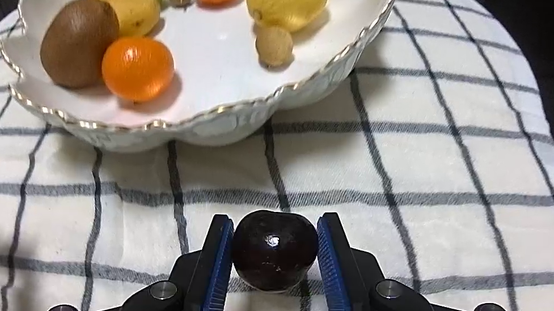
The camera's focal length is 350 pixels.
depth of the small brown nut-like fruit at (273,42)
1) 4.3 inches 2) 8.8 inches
2) 8.8 inches
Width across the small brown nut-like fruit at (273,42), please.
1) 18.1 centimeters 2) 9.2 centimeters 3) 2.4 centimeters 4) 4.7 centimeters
3) 2.4 centimeters
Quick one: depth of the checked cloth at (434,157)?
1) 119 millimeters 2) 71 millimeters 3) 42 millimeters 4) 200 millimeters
4) 200 millimeters
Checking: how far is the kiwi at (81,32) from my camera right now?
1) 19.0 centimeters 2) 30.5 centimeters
1) 19.0 centimeters
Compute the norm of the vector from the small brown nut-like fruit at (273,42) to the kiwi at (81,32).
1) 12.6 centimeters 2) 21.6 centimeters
1) 12.6 centimeters
